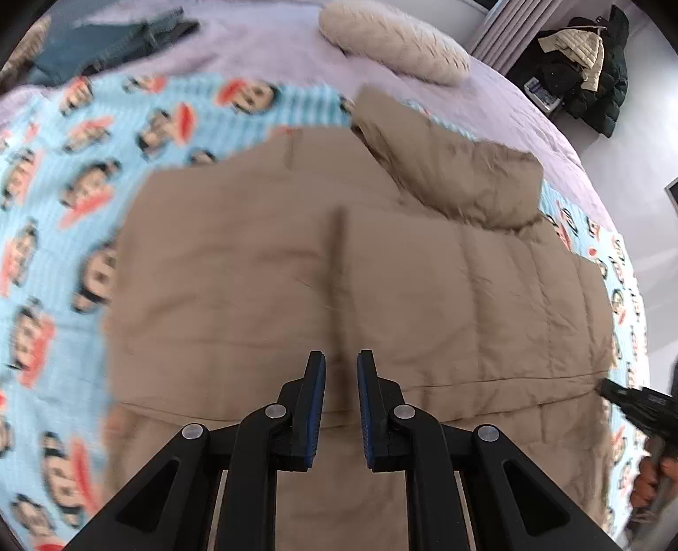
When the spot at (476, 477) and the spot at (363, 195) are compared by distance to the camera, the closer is the spot at (476, 477).
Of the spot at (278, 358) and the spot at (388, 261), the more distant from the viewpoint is the spot at (388, 261).
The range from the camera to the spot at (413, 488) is 4.8 centimetres.
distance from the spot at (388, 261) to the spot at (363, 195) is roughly 5.7 centimetres
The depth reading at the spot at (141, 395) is 11.2 centimetres.
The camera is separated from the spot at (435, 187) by 21.6 centimetres.
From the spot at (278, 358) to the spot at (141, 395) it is 8.6 centimetres.
